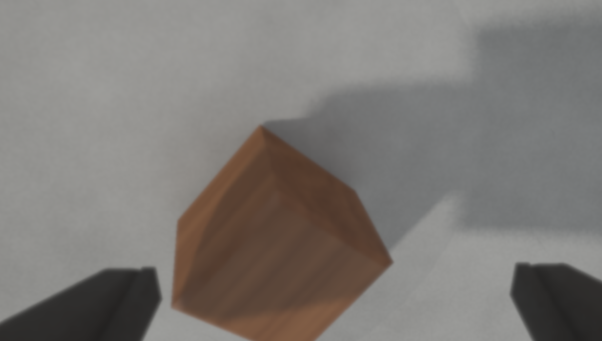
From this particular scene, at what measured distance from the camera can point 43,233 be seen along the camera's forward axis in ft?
0.381

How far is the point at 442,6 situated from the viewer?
0.106 meters

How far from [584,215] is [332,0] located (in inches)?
3.80

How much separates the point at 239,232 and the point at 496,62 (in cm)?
7.6

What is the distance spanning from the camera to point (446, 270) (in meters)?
0.146

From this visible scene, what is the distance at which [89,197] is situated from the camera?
114mm

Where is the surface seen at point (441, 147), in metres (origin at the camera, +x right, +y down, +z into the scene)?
(0.038, -0.006, 0.125)

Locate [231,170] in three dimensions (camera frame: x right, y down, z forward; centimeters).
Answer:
(-1.5, 0.0, 10.8)

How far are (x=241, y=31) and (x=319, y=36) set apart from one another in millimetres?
17

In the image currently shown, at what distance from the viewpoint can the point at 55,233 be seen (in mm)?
117

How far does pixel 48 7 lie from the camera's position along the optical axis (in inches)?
3.65

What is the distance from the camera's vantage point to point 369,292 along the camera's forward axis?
0.480ft

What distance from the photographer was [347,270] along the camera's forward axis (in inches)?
3.78

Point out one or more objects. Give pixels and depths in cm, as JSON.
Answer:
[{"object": "plate", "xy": [361, 71], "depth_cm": 11.0}, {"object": "block", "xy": [274, 248], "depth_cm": 9.0}]
